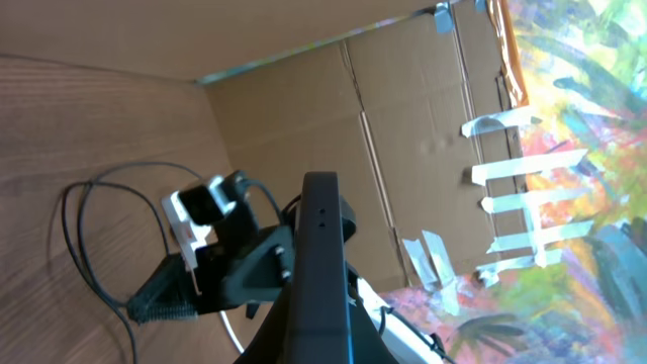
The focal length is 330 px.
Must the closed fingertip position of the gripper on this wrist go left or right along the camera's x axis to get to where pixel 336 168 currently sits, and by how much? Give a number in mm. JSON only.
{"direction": "right", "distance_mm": 37}

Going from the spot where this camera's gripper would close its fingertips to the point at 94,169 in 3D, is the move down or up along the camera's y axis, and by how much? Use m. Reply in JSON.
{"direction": "up", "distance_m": 0.055}

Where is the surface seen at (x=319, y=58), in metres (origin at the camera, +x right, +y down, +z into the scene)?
(-0.013, -0.356, 0.940)

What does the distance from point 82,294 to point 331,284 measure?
50.5 cm

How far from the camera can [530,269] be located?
1053 millimetres

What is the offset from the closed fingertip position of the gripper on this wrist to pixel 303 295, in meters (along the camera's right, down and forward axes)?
(-0.004, -0.009, -0.023)

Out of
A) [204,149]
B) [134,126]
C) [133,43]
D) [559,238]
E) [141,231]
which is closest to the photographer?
[133,43]

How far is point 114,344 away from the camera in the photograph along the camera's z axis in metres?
0.464

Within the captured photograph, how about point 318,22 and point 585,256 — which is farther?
point 585,256

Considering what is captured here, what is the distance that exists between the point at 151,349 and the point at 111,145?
1.142ft

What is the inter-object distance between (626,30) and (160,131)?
1.213 meters

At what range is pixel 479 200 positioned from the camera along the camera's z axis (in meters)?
1.009

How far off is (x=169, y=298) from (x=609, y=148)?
1182 millimetres

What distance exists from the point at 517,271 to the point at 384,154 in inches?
23.00

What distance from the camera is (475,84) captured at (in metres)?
0.927

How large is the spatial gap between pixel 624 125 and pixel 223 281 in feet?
3.867

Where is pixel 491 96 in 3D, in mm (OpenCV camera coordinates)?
(478, -246, 932)

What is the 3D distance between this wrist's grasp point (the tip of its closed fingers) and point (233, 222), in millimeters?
254

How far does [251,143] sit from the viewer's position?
101.7cm

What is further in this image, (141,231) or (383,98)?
(383,98)

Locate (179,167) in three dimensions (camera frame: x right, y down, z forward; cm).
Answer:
(-33.3, -3.5, 75.3)

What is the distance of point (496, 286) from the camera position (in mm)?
1077

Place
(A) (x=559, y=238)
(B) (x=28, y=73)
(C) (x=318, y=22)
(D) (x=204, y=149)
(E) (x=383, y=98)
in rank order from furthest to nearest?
1. (A) (x=559, y=238)
2. (E) (x=383, y=98)
3. (D) (x=204, y=149)
4. (C) (x=318, y=22)
5. (B) (x=28, y=73)

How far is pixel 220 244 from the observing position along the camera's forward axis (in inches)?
13.24

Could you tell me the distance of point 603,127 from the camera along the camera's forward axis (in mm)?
932

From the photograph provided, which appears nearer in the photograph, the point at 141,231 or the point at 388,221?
the point at 141,231

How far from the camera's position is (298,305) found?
0.070 m
